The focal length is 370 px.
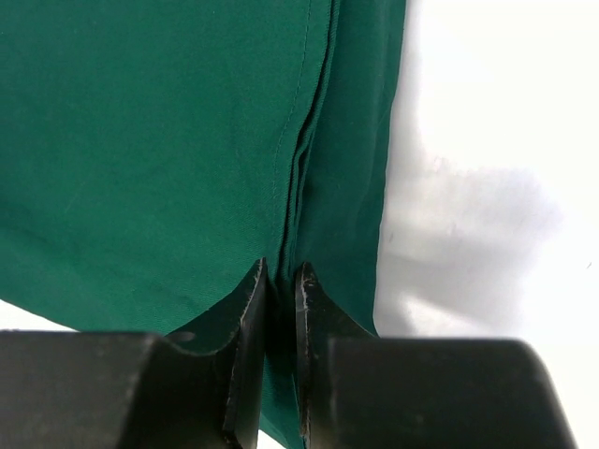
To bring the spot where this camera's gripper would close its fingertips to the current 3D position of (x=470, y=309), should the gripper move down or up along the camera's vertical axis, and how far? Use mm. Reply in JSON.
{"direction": "down", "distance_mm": 21}

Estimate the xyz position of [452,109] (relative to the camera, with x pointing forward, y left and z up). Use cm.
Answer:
(16.4, -6.9, 5.4)

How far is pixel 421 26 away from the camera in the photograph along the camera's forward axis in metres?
0.17

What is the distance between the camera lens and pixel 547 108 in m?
0.15

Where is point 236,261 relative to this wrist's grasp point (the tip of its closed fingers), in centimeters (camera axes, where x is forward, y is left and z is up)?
(1.3, 2.2, 0.3)

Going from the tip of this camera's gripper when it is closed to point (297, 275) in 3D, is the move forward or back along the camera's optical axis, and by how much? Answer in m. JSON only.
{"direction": "back", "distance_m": 0.021}

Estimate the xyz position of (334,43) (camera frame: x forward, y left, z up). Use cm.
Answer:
(11.5, -1.1, 5.9)

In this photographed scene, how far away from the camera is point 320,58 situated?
112 mm

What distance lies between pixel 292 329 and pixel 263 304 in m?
0.01

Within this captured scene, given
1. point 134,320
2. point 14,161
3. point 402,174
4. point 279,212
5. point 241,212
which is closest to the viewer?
point 279,212

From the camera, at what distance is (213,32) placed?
154 millimetres

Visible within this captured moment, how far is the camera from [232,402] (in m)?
0.07

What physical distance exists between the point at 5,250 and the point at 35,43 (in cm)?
14.0

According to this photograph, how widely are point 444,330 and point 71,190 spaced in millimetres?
226

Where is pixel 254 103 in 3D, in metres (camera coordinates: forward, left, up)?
(0.134, 0.017, 0.046)

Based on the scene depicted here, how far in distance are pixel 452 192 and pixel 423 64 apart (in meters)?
0.06

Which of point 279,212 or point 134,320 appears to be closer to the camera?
point 279,212

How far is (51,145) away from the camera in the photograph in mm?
226

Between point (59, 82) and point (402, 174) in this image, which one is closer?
point (402, 174)

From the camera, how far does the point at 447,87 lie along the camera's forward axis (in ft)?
0.54

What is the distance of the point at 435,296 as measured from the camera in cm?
18.1

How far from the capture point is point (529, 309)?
159 mm

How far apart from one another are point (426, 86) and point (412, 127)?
0.02 metres

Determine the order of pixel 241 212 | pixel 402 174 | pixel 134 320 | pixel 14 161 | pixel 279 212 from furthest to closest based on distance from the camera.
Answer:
pixel 14 161 > pixel 134 320 > pixel 402 174 > pixel 241 212 > pixel 279 212

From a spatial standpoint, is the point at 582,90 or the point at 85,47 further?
the point at 85,47

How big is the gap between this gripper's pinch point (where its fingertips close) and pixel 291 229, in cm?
3.6

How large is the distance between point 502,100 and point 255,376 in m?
0.15
